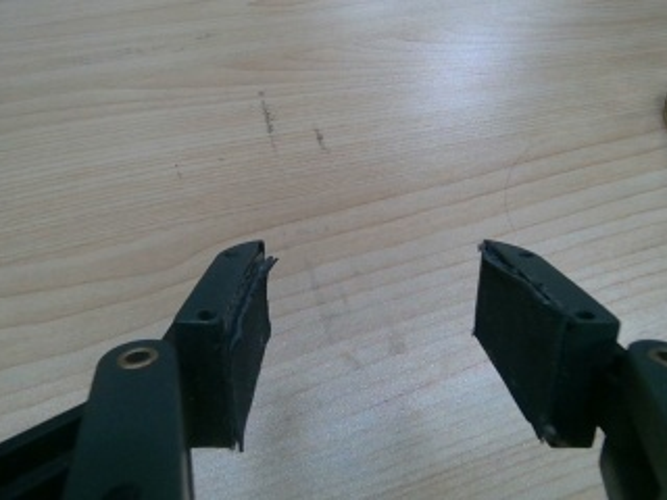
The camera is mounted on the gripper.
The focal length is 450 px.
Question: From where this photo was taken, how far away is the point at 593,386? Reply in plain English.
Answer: It's 0.074 m away.

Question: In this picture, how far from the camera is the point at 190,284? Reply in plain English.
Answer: The camera is 0.164 m from the point at 190,284.

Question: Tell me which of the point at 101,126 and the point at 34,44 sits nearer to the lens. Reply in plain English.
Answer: The point at 101,126 is in front.

